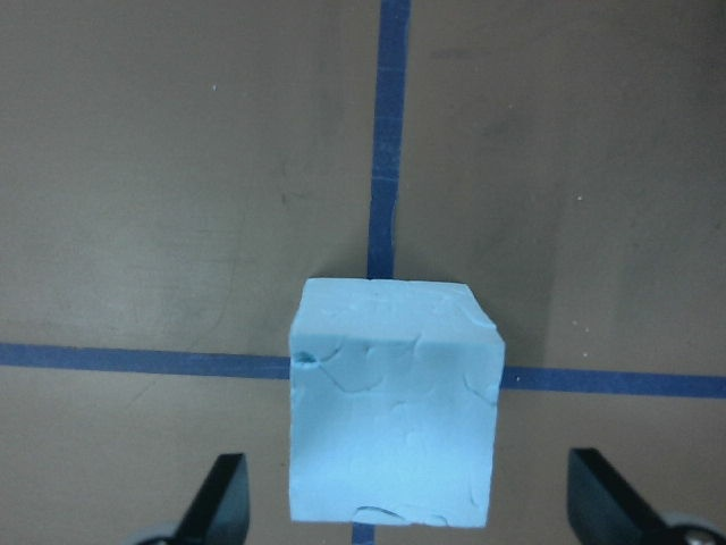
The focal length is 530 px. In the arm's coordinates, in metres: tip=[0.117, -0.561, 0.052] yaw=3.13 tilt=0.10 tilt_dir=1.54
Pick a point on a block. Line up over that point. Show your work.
Block: at (397, 360)
Spot straight below the gripper: (404, 462)
Gap right in the picture ≈ -0.002 m
Gap up in the picture ≈ 0.036 m
Picture right, in the arm's axes = (cos(yaw), sin(yaw)) = (cos(3.13), sin(3.13)) = (-1.000, 0.012)
Picture up, in the arm's axes = (-sin(yaw), cos(yaw)) = (-0.012, -1.000)
Move = gap right × picture right + gap up × picture up = -0.002 × (-1.000, 0.012) + 0.036 × (-0.012, -1.000) = (0.002, -0.036) m
New position = tip + move = (0.117, -0.561) + (0.002, -0.036) = (0.119, -0.597) m
Distance to move = √(0.002² + (-0.036)²) = 0.036 m
Lined up before moving (within 0.02 m)? 0.036 ≥ 0.02, so no
